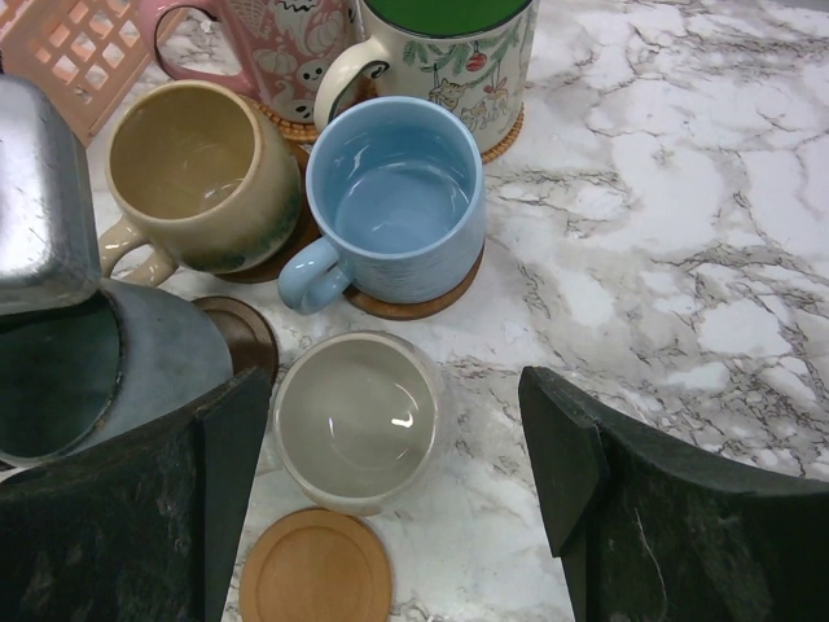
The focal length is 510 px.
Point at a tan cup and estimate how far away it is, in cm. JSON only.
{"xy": [202, 174], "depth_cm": 33.2}
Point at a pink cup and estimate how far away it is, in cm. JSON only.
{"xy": [286, 42], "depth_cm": 28.8}
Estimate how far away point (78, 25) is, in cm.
33.4
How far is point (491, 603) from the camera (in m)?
0.30
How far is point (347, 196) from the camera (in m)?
0.34
